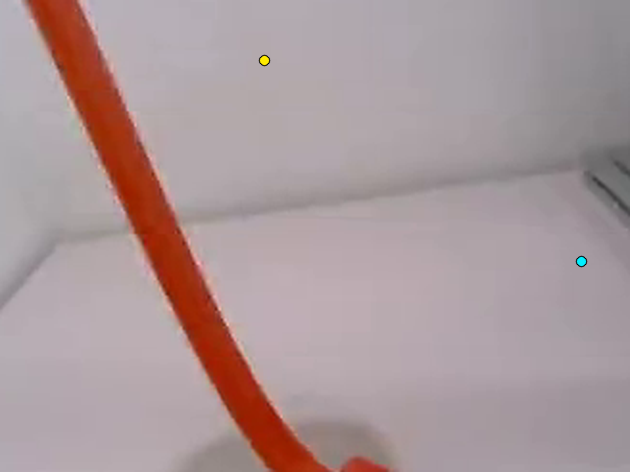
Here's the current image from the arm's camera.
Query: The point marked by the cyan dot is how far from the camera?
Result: 0.694 m.
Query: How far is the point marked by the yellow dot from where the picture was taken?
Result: About 0.910 m from the camera.
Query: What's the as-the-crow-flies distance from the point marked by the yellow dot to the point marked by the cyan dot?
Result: It's about 0.441 m.
